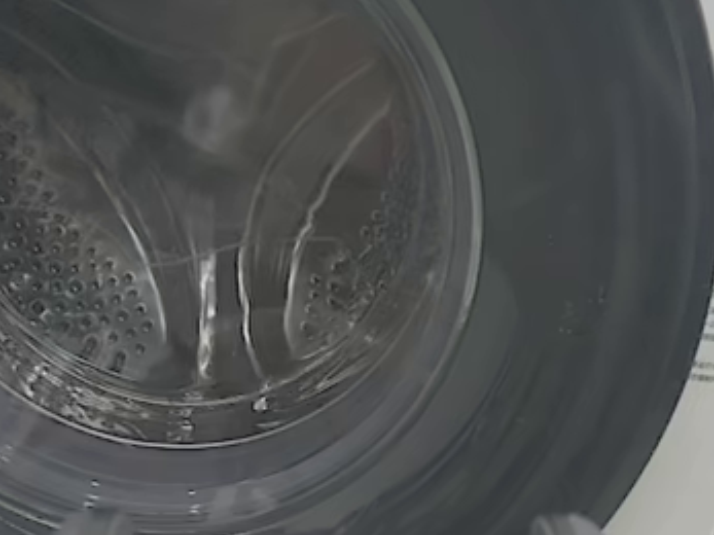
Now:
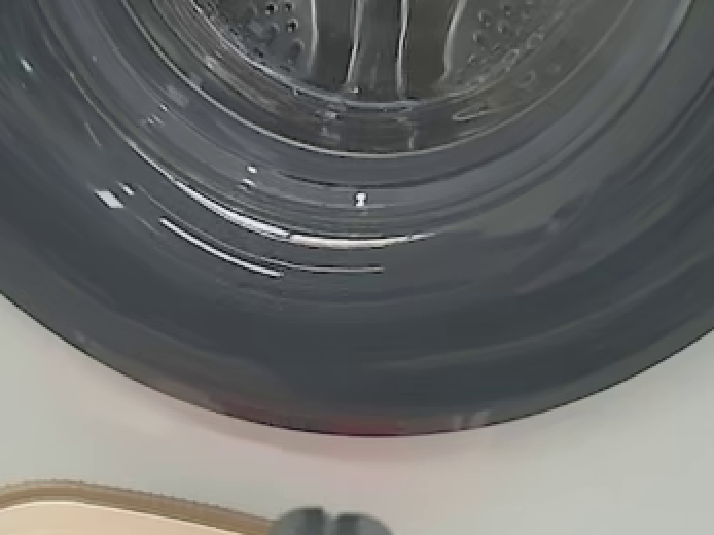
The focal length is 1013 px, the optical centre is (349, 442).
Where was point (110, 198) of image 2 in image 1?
out of view
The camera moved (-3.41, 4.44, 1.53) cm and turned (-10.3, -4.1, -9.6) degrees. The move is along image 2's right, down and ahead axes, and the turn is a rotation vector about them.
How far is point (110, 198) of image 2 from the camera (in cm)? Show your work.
Same point in image 1: out of view, so can't triangulate
Estimated depth ≈ 44.9 cm
